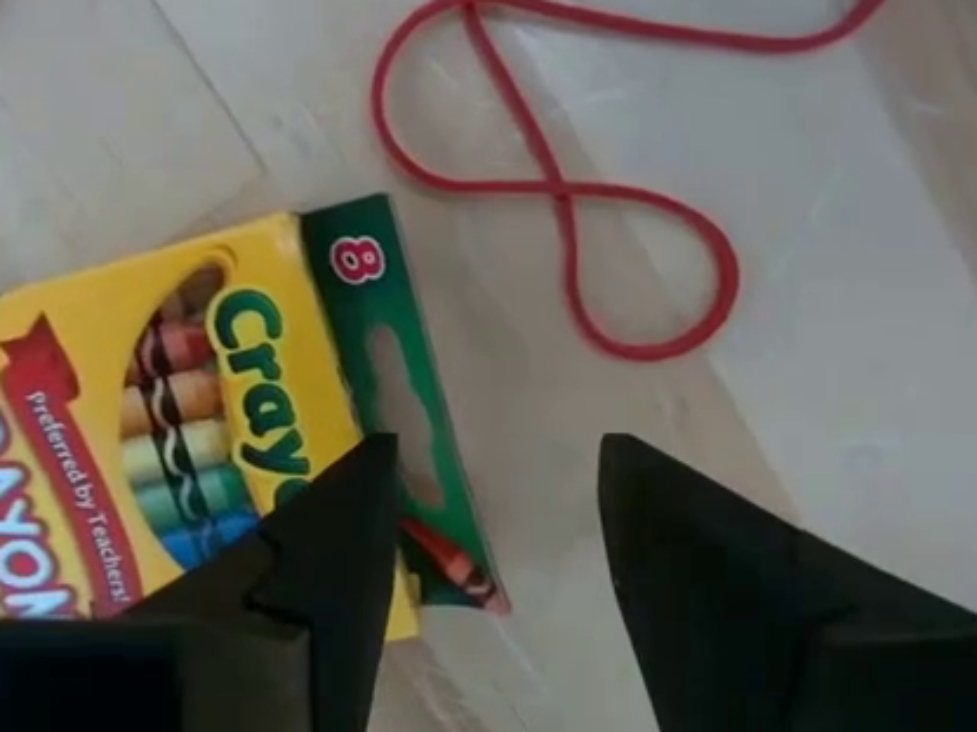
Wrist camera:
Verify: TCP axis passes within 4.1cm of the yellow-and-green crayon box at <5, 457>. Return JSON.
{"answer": false}
